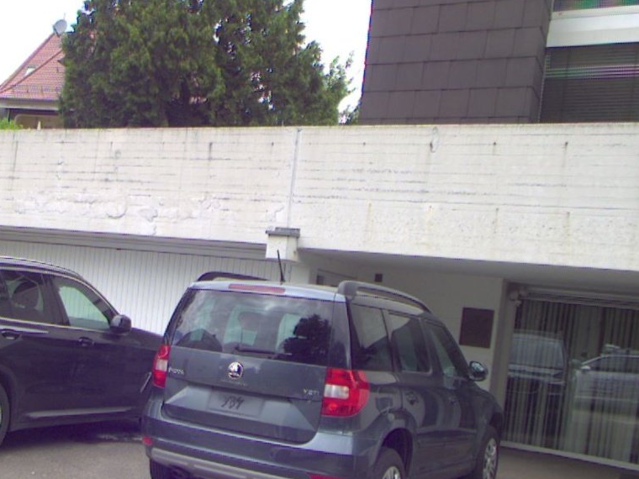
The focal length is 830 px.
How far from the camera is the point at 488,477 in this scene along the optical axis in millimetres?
7671

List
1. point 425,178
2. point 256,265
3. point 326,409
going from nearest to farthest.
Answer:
1. point 326,409
2. point 425,178
3. point 256,265

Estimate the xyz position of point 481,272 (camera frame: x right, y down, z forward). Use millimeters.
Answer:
(1842, 400, 10236)

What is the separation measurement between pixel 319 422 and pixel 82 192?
6594 millimetres

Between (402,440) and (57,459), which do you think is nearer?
(402,440)

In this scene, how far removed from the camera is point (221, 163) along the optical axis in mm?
9930

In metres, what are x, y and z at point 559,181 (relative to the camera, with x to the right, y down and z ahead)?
(2.24, -0.50, 8.61)

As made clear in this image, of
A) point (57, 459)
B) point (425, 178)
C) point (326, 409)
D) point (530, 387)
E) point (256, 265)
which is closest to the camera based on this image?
point (326, 409)

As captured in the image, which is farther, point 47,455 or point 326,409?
point 47,455

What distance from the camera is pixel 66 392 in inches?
277

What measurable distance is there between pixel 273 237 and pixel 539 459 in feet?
14.1

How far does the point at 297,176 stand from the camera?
31.4 ft

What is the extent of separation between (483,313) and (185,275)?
3.78 m

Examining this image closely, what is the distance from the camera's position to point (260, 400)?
5.19m

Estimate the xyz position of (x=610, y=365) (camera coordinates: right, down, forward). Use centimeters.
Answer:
(357, 155, 1111)

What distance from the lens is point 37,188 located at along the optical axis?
10.9 m

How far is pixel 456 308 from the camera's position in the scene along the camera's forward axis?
36.3ft

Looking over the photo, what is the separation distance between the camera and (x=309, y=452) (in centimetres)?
495

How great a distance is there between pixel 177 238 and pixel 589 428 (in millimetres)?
5663

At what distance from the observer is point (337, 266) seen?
10.7 meters

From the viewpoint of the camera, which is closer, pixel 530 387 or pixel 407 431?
pixel 407 431

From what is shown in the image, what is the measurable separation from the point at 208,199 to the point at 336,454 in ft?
17.8

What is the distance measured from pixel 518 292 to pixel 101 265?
5.46m
